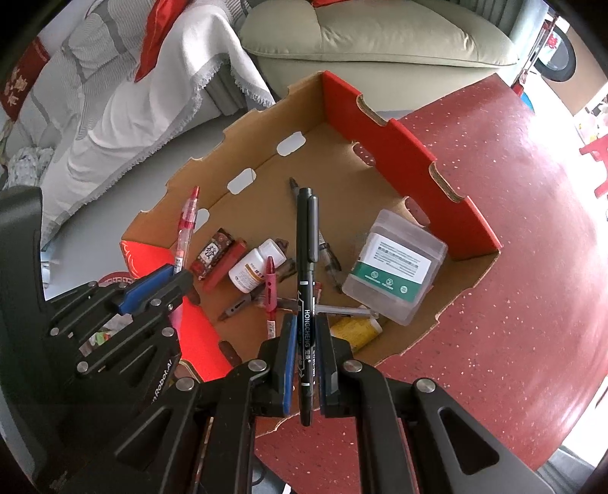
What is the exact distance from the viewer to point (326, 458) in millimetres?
221

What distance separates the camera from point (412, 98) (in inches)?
23.63

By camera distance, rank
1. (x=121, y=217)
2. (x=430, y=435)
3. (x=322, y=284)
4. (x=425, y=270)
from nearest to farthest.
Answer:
(x=430, y=435) → (x=425, y=270) → (x=322, y=284) → (x=121, y=217)

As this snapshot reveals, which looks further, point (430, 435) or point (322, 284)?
point (322, 284)

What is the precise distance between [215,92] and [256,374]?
88.2 cm

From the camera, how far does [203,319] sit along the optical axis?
0.818 feet

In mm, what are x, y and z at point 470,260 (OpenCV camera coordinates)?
(154, 0, 183)

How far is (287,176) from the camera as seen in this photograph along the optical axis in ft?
0.853

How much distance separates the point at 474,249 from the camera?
0.173 meters

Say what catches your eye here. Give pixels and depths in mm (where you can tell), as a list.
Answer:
- red pen (188, 220): 152 mm
- clear plastic case (395, 266)
- box (384, 144): 196 mm
- black marker pen (306, 250): 119 mm
- red speckled tabletop (512, 227)

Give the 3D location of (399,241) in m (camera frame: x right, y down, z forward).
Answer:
(0.071, -0.014, 0.170)

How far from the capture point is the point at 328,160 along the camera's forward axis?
0.255m

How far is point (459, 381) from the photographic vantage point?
208 mm

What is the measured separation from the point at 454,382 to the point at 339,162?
29.3cm

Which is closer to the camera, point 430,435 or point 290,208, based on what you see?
point 430,435

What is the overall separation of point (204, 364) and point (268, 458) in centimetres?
18.0

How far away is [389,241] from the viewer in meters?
0.171

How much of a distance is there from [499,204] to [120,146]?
1109 millimetres
